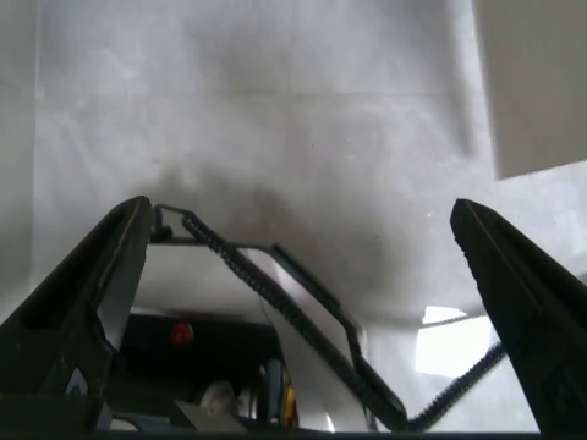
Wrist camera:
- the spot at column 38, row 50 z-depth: 814 millimeters.
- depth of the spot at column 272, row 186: 748 millimeters.
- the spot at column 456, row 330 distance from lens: 692 millimeters.
